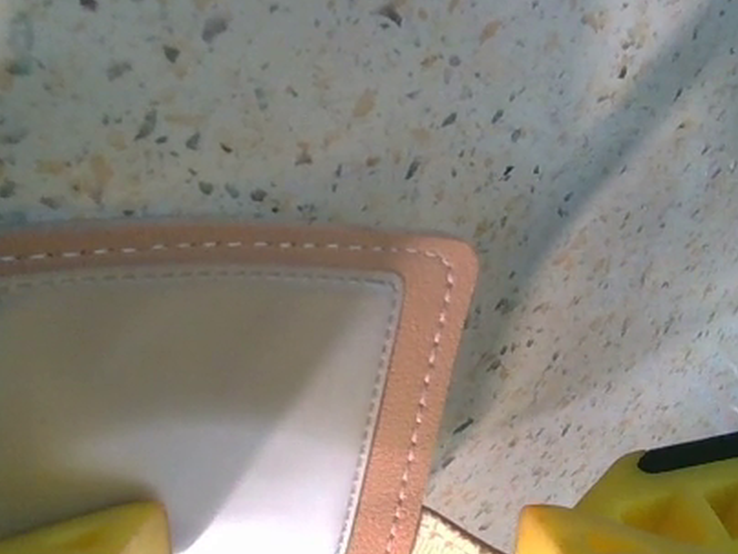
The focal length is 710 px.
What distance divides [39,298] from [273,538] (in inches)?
2.28

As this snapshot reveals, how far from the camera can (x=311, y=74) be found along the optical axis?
0.259 ft

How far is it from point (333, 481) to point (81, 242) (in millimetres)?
59

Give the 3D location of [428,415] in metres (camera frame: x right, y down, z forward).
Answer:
(0.010, 0.023, 0.117)

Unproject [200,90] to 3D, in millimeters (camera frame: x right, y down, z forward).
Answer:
(-17, -19, 71)

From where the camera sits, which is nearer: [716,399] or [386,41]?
[386,41]

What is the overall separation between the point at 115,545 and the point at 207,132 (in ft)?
0.150

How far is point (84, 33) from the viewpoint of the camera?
2.40 inches

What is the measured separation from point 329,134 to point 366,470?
57 mm

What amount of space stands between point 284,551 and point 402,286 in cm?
4.7

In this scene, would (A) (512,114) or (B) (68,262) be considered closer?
(B) (68,262)

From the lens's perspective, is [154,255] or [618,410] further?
[618,410]

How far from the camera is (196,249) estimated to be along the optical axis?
78mm

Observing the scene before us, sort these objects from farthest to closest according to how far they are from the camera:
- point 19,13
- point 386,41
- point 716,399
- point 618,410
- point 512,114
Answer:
1. point 716,399
2. point 618,410
3. point 512,114
4. point 386,41
5. point 19,13

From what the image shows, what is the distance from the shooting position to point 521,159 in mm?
113

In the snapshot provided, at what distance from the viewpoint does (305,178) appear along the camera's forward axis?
86mm

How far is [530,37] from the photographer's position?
0.329ft

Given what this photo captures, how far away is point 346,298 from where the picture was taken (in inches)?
3.75

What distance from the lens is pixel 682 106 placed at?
139 mm

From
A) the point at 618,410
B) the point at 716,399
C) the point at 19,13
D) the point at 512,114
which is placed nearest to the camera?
the point at 19,13

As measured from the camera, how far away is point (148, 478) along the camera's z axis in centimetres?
8.7

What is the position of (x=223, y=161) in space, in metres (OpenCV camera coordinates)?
(-0.016, -0.013, 0.077)

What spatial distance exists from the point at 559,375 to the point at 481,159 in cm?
7.4
